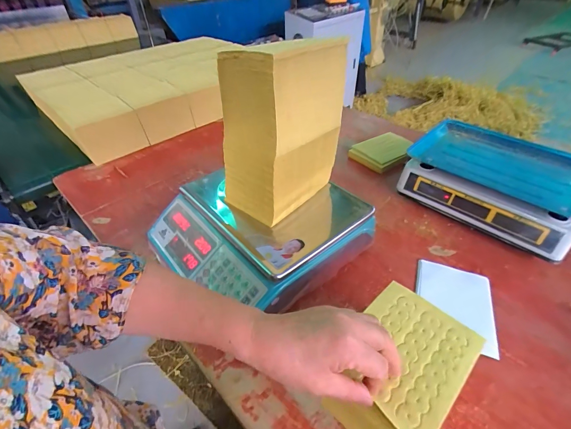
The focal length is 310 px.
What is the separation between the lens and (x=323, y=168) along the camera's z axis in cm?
55.6

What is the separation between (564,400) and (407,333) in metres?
0.240

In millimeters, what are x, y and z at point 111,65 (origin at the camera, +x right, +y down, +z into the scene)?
(-633, -541, 1115)

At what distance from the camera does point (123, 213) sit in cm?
70.2

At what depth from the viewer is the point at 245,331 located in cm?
27.6

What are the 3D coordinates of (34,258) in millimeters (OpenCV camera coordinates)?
(-218, 38, 267)

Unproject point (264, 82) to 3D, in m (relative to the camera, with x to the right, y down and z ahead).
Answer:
(-0.027, -0.171, 0.397)

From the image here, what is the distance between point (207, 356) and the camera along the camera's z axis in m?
0.442

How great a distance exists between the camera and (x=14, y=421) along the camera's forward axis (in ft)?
0.540

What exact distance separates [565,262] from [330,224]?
1.413ft

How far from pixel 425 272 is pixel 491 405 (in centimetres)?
21.3

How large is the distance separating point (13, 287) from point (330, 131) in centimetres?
44.4

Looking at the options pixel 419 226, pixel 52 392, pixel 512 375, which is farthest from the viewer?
pixel 419 226

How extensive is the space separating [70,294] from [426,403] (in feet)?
1.164

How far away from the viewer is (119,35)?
1.693 m

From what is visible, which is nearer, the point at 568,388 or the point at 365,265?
the point at 568,388

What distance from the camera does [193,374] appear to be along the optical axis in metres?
0.936

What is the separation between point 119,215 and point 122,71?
625 millimetres

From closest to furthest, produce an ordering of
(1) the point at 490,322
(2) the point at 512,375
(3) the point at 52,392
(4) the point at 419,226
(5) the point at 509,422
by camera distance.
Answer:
(3) the point at 52,392, (5) the point at 509,422, (2) the point at 512,375, (1) the point at 490,322, (4) the point at 419,226

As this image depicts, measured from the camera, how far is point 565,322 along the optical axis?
477mm

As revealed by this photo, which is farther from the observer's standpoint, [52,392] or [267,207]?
[267,207]

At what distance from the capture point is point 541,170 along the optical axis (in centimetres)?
63.2
